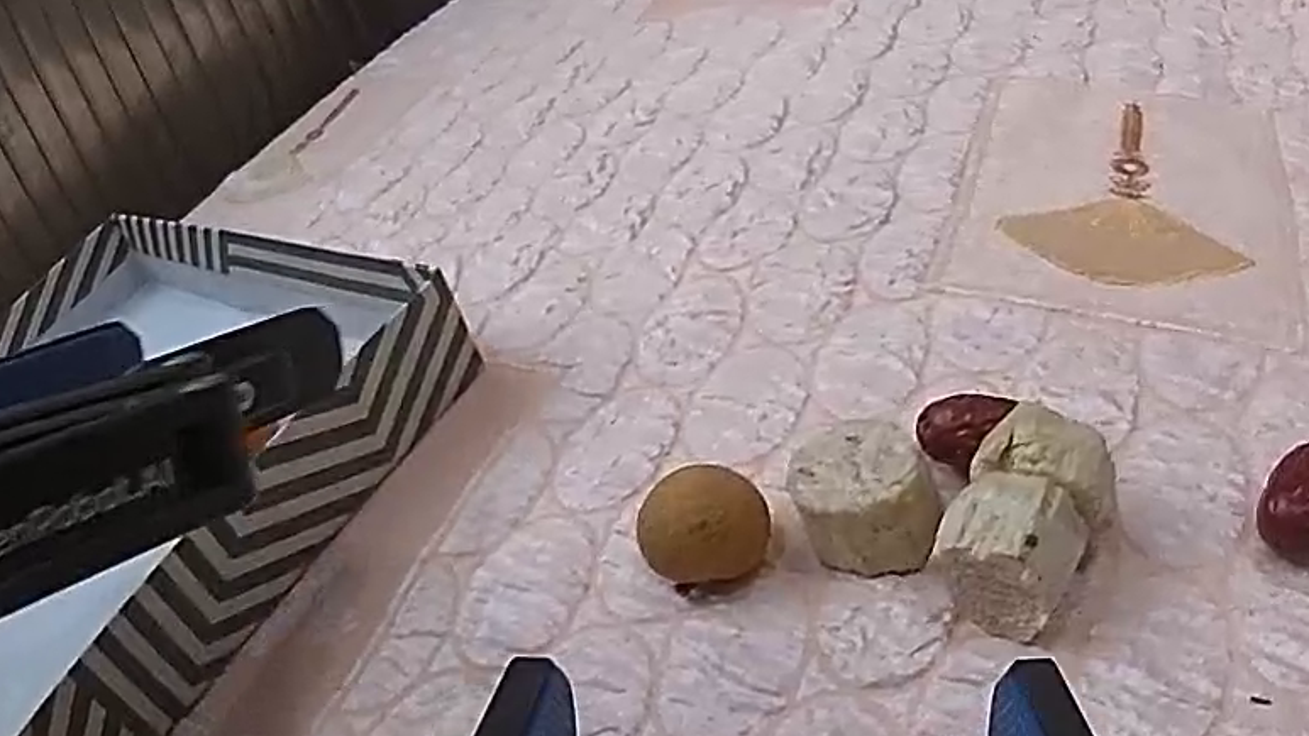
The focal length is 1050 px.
> In the camera image, which way should you move to go from the longan toward the red date, left or right?
A. left
B. right
B
> If the box near (285, 476) slid sideways at a constant speed, which way, left or right, would get it out of the photo sooner?
A. right
B. left
B
> Would a gripper starting at the left edge of the image have more or less risk of hitting the box near (285, 476) than one at the right edge?
A. more
B. less
A
> Taking x to grow rightward, would the offset dx = x_centre - x_object for the red date be negative or positive?
A. positive
B. negative
B
